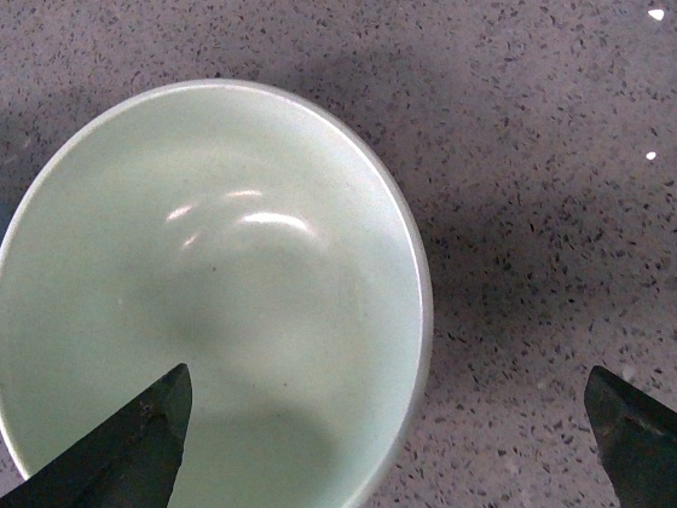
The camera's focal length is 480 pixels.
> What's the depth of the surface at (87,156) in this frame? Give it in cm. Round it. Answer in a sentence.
It's roughly 14 centimeters from the lens.
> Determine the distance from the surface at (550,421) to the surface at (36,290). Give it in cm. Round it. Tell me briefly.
Estimated: 17 centimeters.
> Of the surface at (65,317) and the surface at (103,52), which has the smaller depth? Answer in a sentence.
The nearer one is the surface at (65,317).
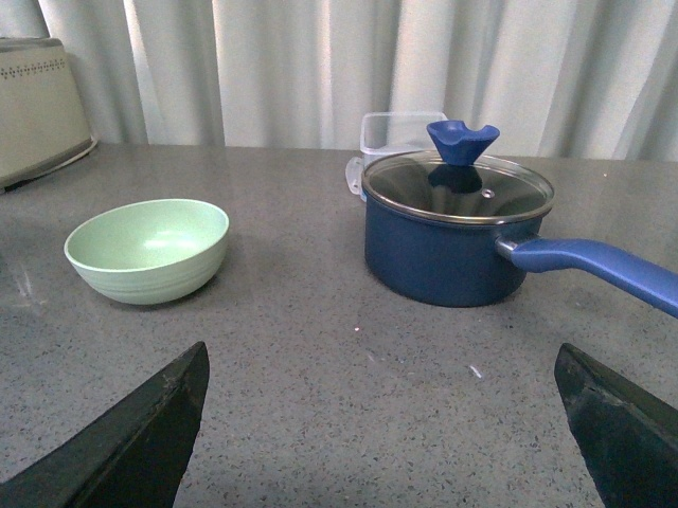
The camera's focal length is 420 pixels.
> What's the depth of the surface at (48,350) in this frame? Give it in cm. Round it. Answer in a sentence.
It's roughly 32 centimeters from the lens.
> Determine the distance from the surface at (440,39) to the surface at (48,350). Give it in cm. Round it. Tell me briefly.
Estimated: 66 centimeters.
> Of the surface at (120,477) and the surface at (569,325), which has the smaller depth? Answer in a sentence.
The nearer one is the surface at (120,477).
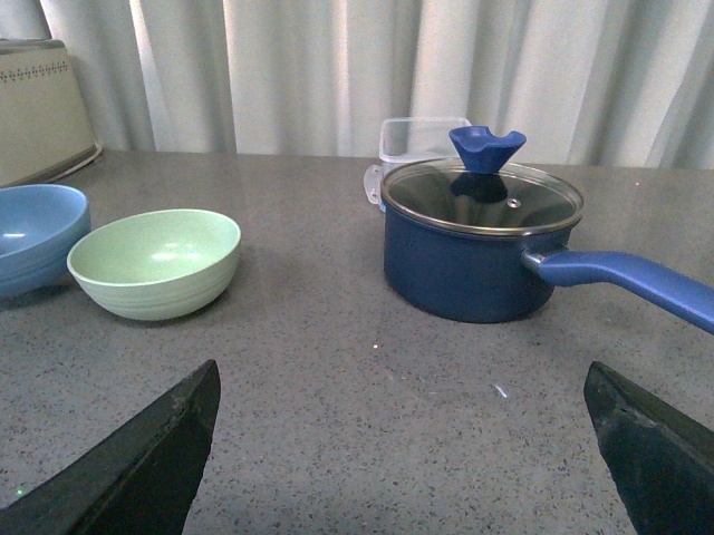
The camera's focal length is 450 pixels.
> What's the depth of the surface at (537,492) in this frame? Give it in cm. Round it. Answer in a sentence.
It's roughly 24 centimeters from the lens.
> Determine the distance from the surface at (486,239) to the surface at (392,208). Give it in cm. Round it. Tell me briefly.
Estimated: 8 centimeters.
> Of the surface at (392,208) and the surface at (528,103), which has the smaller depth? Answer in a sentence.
The nearer one is the surface at (392,208).
